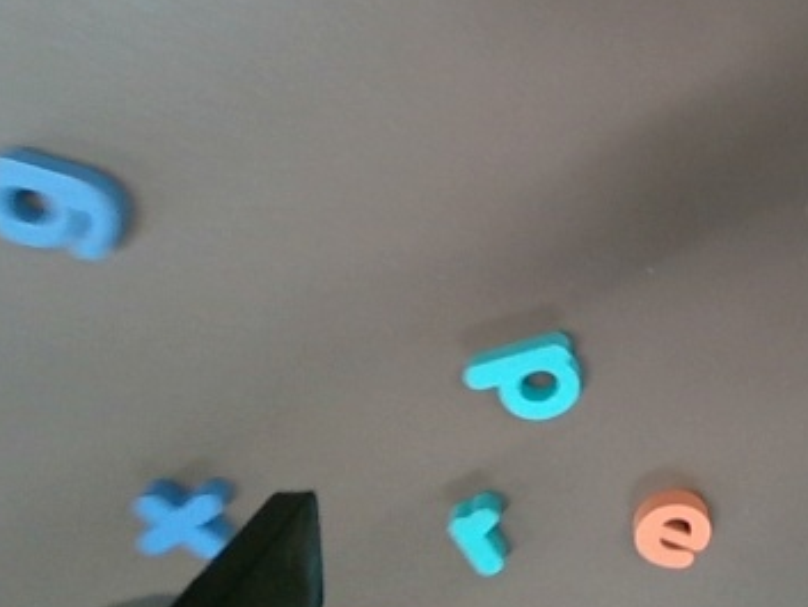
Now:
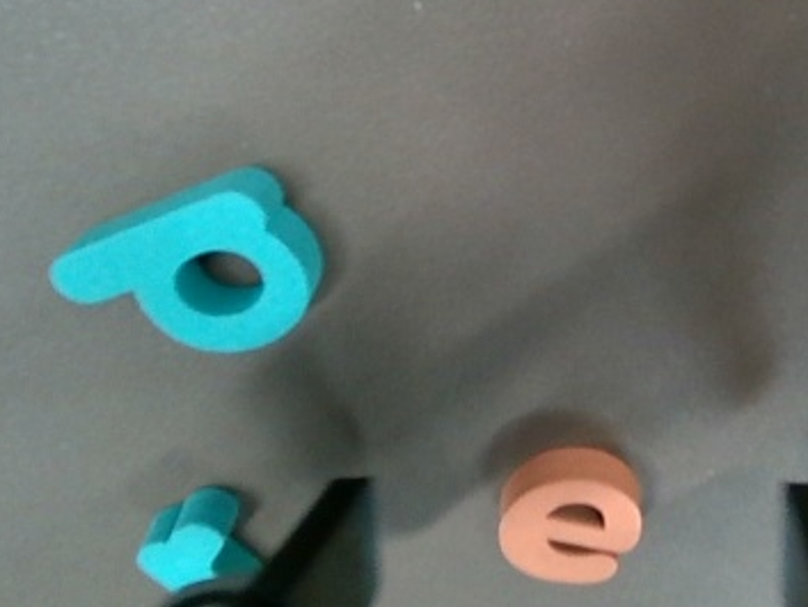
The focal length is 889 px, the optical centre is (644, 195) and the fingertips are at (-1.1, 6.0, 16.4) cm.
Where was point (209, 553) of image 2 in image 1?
[486, 527]
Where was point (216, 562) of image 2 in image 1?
[487, 533]
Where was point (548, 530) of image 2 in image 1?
[661, 533]
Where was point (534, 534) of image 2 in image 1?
[653, 535]
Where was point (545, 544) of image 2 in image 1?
[658, 541]
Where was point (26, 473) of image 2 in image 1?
[403, 472]
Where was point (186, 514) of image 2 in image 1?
[476, 505]
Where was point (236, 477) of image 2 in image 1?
[503, 488]
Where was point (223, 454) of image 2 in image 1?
[501, 474]
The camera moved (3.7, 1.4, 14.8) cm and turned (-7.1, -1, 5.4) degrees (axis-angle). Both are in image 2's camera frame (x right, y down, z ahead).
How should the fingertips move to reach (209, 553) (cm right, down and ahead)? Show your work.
In image 1: (486, 527)
Lens distortion: small
With the camera's turn undone = (486, 527) rotated by (7.1, 1, -5.4) degrees = (533, 418)
Parallax in x = 533 - 209 = 324 px
Pixels from centre = 533 - 644 = -111 px
Depth = (focal length × move right - pixels from centre × move ahead) / parallax = (889 × 3.7 - (-111) × 14.8) / 324 = (3289.3 - (-1642.8)) / 324 = 4932.1 / 324 = 15.2 cm
Right of the camera = (x - centre x) × depth / focal length = (209 - 644) × 15.2 / 889 = -7.4 cm
Down from the camera = (y - centre y) × depth / focal length = (553 - 195) × 15.2 / 889 = 6.1 cm
From the fingertips = (right, down, depth) - fingertips = (-7.4, 6.1, 15.2) - (-1.1, 6.0, 16.4) = (-6.3, 0.1, -1.2) cm
Would the fingertips close on that exact spot? no
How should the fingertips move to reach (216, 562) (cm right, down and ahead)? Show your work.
In image 1: (487, 533)
Lens distortion: small
With the camera's turn undone = (487, 533) rotated by (7.1, 1, -5.4) degrees = (535, 423)
Parallax in x = 535 - 216 = 319 px
Pixels from centre = 535 - 644 = -109 px
Depth = (focal length × move right - pixels from centre × move ahead) / parallax = (889 × 3.7 - (-109) × 14.8) / 319 = (3289.3 - (-1613.2)) / 319 = 4902.5 / 319 = 15.4 cm
Right of the camera = (x - centre x) × depth / focal length = (216 - 644) × 15.4 / 889 = -7.4 cm
Down from the camera = (y - centre y) × depth / focal length = (562 - 195) × 15.4 / 889 = 6.4 cm
From the fingertips = (right, down, depth) - fingertips = (-7.4, 6.4, 15.4) - (-1.1, 6.0, 16.4) = (-6.3, 0.4, -1.0) cm
Would the fingertips close on that exact spot? no
